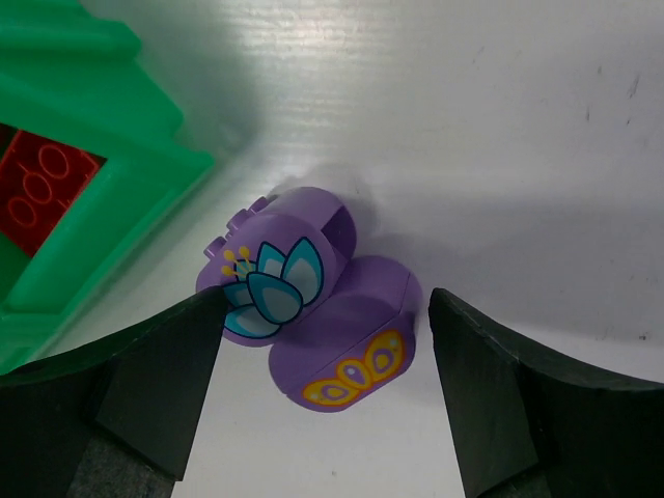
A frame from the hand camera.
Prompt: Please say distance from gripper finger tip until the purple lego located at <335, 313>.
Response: 0.4 inches

